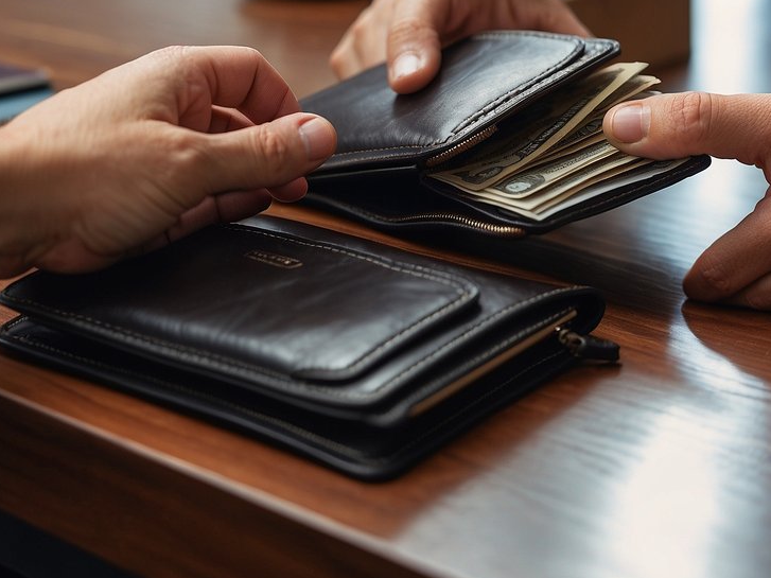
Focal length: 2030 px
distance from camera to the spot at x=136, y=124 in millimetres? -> about 895 mm
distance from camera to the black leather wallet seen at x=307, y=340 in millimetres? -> about 821 mm
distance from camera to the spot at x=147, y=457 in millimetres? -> about 812 mm
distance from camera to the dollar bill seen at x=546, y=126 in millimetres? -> about 971 mm
